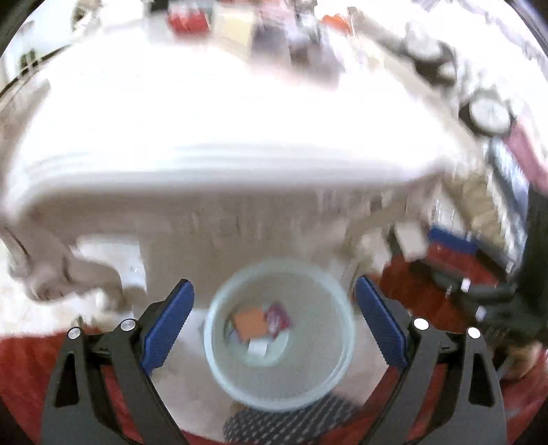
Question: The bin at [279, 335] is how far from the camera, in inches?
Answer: 19.4 inches.

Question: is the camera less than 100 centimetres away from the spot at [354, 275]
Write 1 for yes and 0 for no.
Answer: 1

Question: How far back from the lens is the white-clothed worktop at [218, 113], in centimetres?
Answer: 11.3 centimetres.

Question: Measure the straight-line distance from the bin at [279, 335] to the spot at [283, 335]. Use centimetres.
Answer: 1.0 centimetres.

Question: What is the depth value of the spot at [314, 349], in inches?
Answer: 14.8 inches.

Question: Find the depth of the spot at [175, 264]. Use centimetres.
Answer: 50.8 centimetres.

